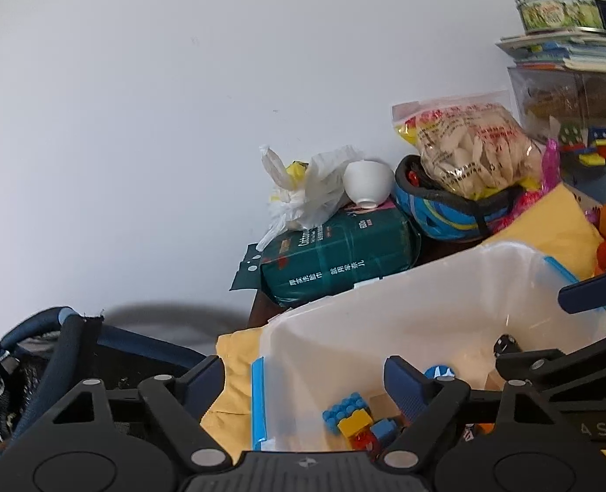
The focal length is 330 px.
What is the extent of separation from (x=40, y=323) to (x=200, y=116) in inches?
24.68

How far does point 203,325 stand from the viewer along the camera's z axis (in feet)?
2.757

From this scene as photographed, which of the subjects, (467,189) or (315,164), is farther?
(315,164)

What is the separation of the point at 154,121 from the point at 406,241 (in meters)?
0.538

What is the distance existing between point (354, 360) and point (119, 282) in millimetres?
724

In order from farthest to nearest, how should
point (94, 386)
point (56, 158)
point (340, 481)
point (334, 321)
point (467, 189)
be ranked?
point (56, 158)
point (467, 189)
point (334, 321)
point (94, 386)
point (340, 481)

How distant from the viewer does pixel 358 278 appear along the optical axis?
0.525 m

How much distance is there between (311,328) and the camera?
281mm

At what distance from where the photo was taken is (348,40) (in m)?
0.517

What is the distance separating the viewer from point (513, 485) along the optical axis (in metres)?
0.040

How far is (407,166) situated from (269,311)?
35.4 centimetres

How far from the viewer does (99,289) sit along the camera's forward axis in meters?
0.792

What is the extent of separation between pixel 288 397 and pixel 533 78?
61.9 cm

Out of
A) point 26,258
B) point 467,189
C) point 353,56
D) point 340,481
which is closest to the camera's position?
point 340,481

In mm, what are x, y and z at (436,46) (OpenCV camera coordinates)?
(250, -391, 505)

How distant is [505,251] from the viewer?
261 mm

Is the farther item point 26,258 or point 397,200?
point 26,258

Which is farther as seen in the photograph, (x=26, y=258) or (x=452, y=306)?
(x=26, y=258)

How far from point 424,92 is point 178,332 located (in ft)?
2.787

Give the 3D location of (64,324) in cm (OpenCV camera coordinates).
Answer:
(-41.9, 12.3, 44.9)

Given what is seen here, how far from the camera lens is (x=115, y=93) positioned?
55.7 centimetres

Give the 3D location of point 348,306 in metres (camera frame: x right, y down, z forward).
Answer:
(0.039, 0.052, 0.276)

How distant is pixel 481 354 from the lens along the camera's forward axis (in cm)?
30.9
